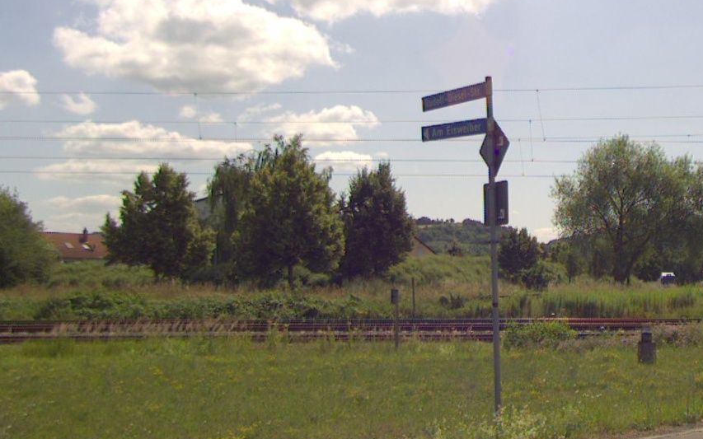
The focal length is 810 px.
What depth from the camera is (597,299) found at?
37.2 metres

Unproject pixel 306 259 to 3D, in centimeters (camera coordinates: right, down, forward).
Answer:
(-249, 222, 4824)

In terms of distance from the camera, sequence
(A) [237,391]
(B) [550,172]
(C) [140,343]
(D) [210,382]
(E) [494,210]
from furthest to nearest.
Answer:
(B) [550,172]
(C) [140,343]
(D) [210,382]
(A) [237,391]
(E) [494,210]

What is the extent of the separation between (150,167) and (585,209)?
30.5 m

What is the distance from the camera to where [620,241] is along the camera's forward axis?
6068cm

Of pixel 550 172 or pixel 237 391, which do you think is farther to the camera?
pixel 550 172

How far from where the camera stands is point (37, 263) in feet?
178

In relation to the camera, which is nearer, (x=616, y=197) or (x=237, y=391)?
(x=237, y=391)

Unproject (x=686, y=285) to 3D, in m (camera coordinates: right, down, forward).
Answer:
(16.09, 3.00, 37.00)

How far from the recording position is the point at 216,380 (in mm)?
13177

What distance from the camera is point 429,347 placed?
2005cm

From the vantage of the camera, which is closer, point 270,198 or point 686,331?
point 686,331

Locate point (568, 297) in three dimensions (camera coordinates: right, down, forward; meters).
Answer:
(10.11, 3.51, 36.85)

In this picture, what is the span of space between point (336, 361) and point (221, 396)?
616 cm

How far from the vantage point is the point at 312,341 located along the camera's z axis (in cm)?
2219

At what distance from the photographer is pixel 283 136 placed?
60783mm

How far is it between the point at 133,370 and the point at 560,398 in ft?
28.7

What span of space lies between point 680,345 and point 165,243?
36462mm

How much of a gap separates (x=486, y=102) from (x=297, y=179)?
40.1 meters

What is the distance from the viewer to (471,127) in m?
7.93

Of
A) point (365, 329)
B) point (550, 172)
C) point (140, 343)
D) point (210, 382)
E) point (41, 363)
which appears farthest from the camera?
point (550, 172)

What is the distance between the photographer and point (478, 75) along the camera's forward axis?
801 centimetres

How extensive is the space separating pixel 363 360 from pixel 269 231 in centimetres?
3127
